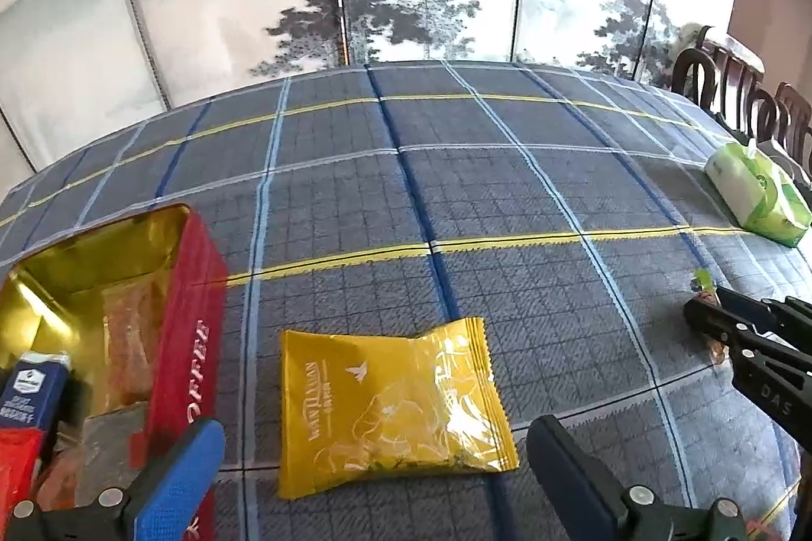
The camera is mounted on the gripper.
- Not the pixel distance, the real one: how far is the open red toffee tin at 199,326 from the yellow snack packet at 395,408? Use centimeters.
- About 9.7 cm
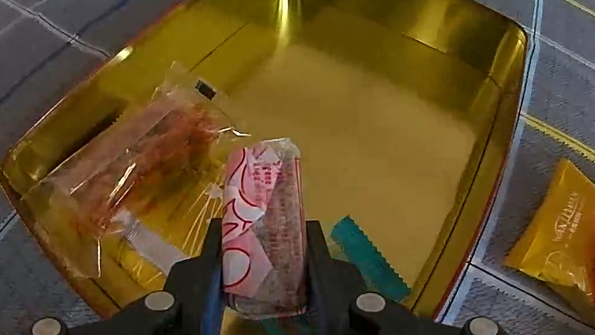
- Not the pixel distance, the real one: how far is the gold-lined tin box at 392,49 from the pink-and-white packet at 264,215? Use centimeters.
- About 17.5 cm
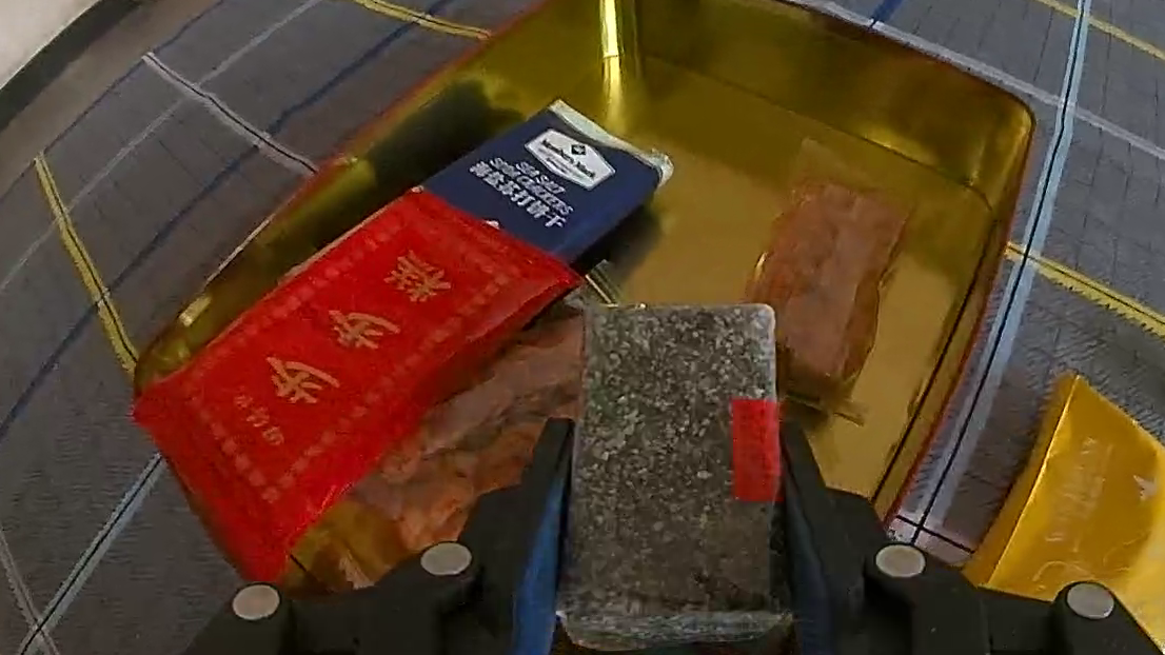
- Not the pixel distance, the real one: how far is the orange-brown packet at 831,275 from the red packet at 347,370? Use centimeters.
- About 12.8 cm
